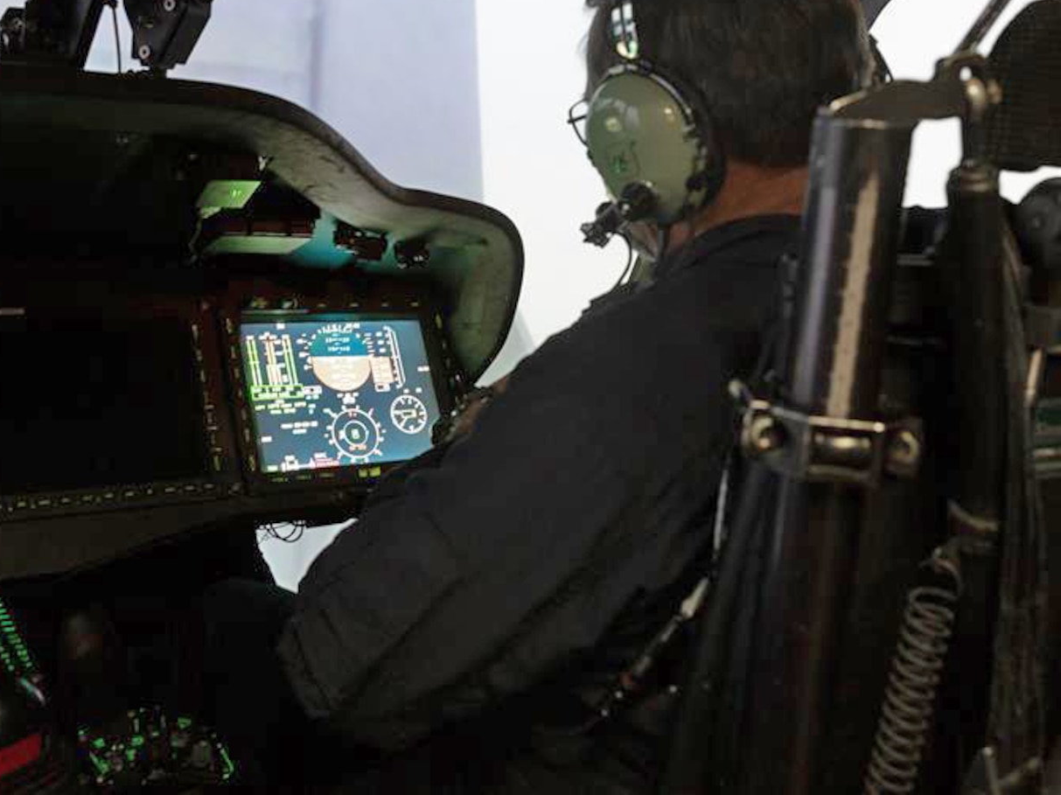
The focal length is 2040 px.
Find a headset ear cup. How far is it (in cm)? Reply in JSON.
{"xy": [652, 144], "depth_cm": 125.4}
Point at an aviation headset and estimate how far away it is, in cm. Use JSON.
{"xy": [646, 93], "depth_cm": 125.2}
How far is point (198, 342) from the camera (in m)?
1.726
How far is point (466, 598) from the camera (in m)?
1.172
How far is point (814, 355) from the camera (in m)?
0.978
